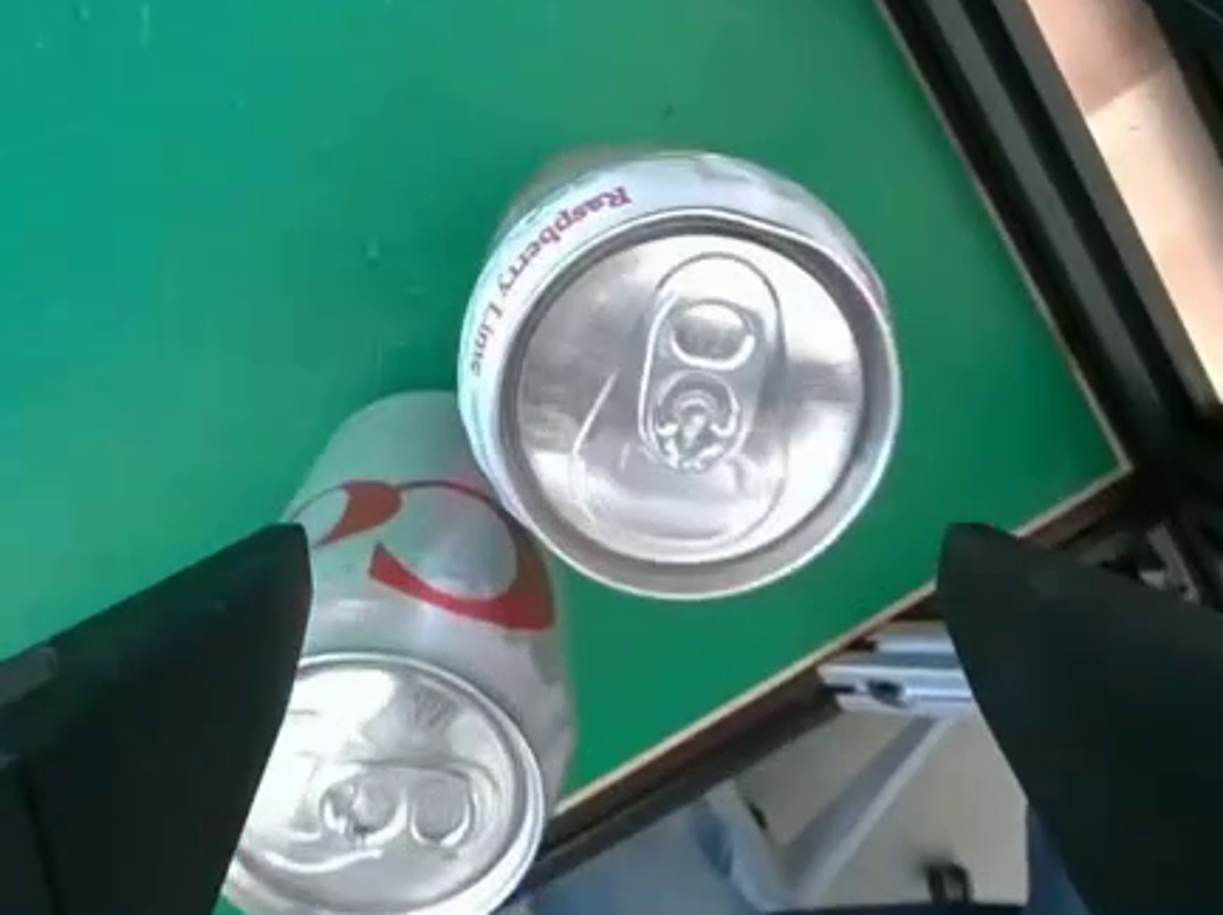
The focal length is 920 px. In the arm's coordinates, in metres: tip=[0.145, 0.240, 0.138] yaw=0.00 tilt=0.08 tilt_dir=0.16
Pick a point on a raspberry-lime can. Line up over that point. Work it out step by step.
Raspberry-lime can: pixel (693, 408)
Spot straight below the gripper: (618, 482)
Offset right in the image ~ 0.011 m
Offset up in the image ~ 0.011 m
Image right, in the arm's axes = (cos(yaw), sin(yaw)) = (cos(0.00), sin(0.00)) = (1.000, 0.000)
Image up, in the arm's axes = (-sin(yaw), cos(yaw)) = (0.000, 1.000)
Move = offset right * image right + offset up * image up = 0.011 * (1.000, 0.000) + 0.011 * (0.000, 1.000) = (0.011, 0.011) m
Goal = tip + move = (0.145, 0.240) + (0.011, 0.011) = (0.156, 0.251) m
Length of the move = sqrt(0.011**2 + 0.011**2) = 0.016 m
Lined up already (within 0.02 m)? 0.016 < 0.02, so yes
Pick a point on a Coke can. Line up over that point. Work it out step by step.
Coke can: pixel (391, 758)
Spot straight below the gripper: (618, 482)
Offset right in the image ~ -0.035 m
Offset up in the image ~ -0.042 m
Image right, in the arm's axes = (cos(yaw), sin(yaw)) = (cos(0.00), sin(0.00)) = (1.000, 0.000)
Image up, in the arm's axes = (-sin(yaw), cos(yaw)) = (0.000, 1.000)
Move = offset right * image right + offset up * image up = -0.035 * (1.000, 0.000) + (-0.042) * (0.000, 1.000) = (-0.035, -0.042) m
Goal = tip + move = (0.145, 0.240) + (-0.035, -0.042) = (0.110, 0.198) m
Length of the move = sqrt((-0.035)**2 + (-0.042)**2) = 0.055 m
Lined up already (within 0.02 m)? 0.055 >= 0.02, so no
